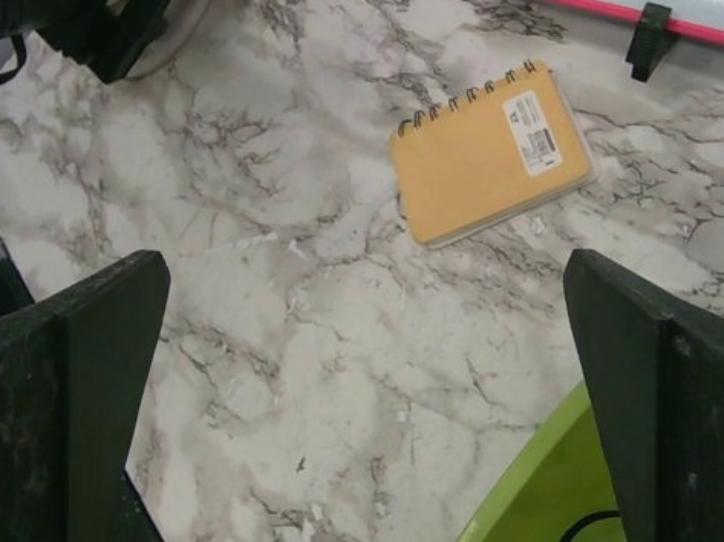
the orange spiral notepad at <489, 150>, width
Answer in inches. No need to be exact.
About 4 in
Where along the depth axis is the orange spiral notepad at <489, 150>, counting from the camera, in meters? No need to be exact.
About 0.38 m
